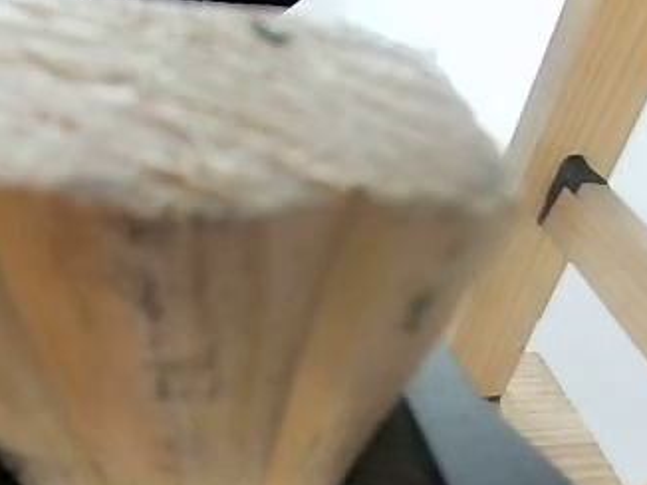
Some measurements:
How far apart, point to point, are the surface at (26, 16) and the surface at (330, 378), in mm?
approximately 44 millimetres
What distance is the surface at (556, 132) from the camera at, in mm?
approximately 246 millimetres
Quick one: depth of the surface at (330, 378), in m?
approximately 0.061 metres
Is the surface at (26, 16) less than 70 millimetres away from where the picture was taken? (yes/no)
yes
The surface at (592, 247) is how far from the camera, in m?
approximately 0.229 metres
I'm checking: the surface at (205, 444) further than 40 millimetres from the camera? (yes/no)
yes
